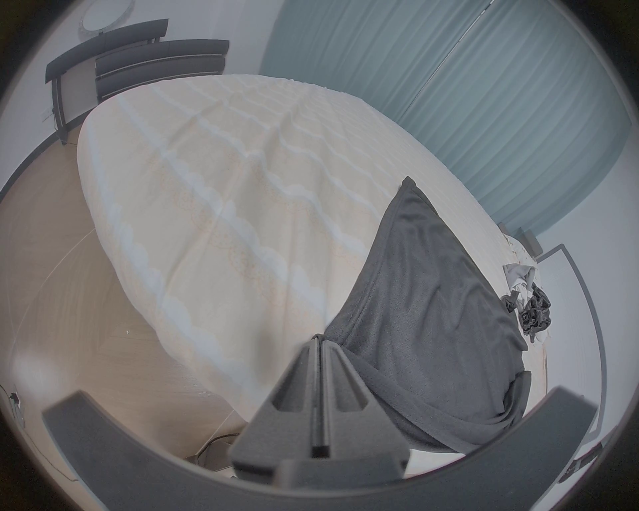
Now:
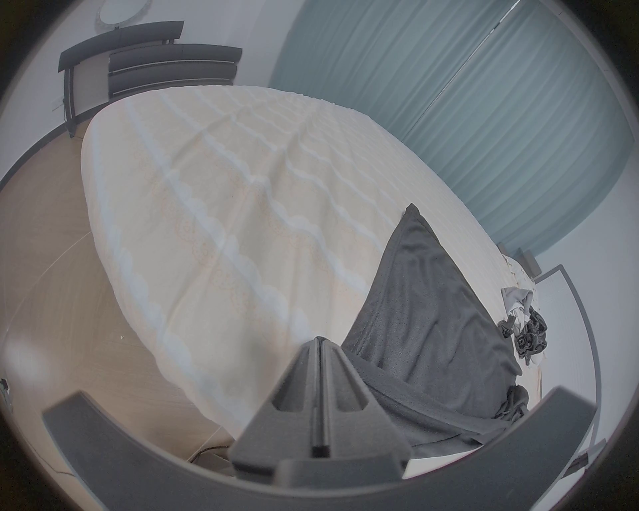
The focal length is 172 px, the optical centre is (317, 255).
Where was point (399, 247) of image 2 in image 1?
[397, 216]
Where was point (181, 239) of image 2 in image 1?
[180, 207]
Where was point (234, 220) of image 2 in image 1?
[231, 189]
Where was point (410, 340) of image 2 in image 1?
[413, 302]
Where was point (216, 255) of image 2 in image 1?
[215, 220]
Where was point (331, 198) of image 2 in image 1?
[326, 170]
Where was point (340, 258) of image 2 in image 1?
[337, 223]
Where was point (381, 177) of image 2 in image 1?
[375, 153]
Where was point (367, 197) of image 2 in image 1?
[363, 170]
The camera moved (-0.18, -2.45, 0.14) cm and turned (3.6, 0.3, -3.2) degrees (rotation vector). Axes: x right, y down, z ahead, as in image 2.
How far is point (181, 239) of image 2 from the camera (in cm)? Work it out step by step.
In image 1: (180, 207)
Lens distortion: too large to triangulate
Depth by eye ≈ 11.4 cm
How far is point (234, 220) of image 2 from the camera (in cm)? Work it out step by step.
In image 1: (231, 189)
Lens distortion: too large to triangulate
Depth by eye ≈ 14.2 cm
